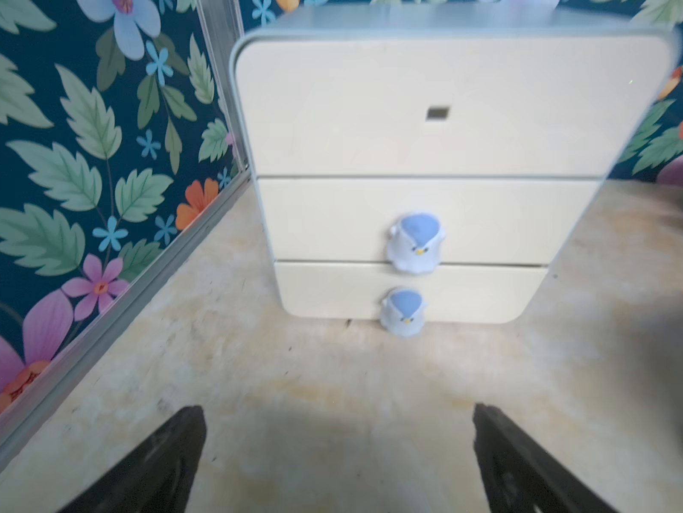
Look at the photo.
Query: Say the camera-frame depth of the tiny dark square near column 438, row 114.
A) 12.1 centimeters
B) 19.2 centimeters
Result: A
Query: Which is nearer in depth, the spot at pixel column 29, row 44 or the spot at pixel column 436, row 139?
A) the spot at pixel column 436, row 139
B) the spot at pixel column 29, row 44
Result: A
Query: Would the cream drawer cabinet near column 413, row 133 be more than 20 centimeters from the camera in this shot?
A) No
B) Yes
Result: A
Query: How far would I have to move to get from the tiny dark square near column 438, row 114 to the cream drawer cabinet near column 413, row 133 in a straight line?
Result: 1.2 centimeters.
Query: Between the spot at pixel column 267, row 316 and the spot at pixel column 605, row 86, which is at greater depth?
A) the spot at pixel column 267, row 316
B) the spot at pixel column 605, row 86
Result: A
